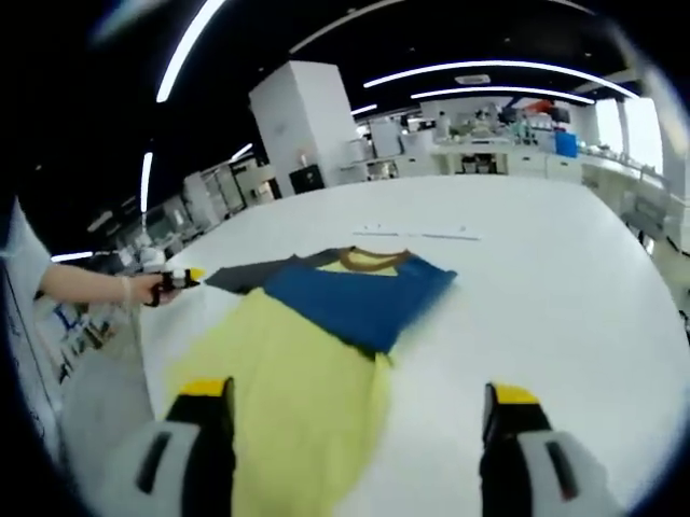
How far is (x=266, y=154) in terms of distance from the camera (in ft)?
9.598

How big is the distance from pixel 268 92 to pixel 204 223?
3873 millimetres

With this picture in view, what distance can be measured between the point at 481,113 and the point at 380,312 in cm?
664.9

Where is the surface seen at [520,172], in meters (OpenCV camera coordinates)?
(1.563, -0.987, 1.566)

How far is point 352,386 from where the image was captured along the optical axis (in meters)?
0.209

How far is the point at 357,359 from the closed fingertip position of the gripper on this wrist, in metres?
0.115

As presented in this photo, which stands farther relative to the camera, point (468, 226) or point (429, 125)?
point (429, 125)

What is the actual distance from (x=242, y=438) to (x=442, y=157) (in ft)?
9.759

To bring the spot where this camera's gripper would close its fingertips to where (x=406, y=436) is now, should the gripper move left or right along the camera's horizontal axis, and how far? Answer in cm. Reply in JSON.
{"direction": "right", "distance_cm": 3.2}

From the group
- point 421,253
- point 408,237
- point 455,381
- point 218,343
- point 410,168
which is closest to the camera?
point 455,381

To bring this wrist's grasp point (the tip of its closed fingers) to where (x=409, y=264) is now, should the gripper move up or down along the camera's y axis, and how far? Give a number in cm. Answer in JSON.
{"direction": "up", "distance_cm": 7.5}

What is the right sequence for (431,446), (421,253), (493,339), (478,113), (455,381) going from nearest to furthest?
(431,446) → (455,381) → (493,339) → (421,253) → (478,113)

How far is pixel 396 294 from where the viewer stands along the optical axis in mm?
298

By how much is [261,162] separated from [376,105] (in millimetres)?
4380

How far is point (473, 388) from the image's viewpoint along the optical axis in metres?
0.170

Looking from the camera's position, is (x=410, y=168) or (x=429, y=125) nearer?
(x=410, y=168)

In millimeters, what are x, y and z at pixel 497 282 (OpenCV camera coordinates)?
(199, 9, 274)

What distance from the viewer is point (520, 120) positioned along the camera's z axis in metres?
3.483

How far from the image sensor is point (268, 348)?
28.5cm

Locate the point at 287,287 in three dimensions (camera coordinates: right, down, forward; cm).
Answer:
(-12.5, 2.0, 40.1)

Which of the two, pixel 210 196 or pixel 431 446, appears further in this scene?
pixel 210 196

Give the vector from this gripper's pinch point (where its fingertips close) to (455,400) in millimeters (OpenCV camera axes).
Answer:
(78, 56, 40)

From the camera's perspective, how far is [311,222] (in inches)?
29.51

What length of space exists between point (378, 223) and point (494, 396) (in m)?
0.524

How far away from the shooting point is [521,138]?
3658 mm

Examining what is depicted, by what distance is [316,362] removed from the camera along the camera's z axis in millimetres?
247

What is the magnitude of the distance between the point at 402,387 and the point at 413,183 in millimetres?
859
